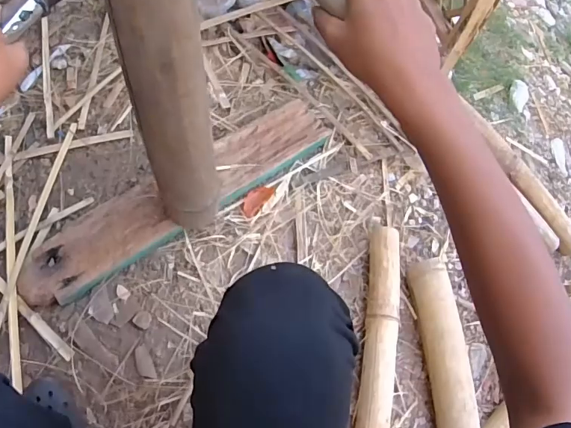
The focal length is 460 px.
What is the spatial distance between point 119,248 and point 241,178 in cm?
27.4

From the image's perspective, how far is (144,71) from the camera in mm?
474

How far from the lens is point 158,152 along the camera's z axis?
0.616 meters

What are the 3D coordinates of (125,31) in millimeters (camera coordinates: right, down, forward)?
(-151, -193, 428)

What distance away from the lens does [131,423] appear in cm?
68.5

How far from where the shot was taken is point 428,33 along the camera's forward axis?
1.069 ft

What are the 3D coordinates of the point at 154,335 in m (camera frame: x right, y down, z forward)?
(-0.226, 0.212, 0.758)

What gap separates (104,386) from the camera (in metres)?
0.697

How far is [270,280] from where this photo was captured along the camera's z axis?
0.355 metres

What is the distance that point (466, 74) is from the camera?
1.255 meters

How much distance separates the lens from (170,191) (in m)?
0.709

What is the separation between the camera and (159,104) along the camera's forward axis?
52.6 cm

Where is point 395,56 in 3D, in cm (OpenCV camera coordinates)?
(8.5, -11.2, 31.3)
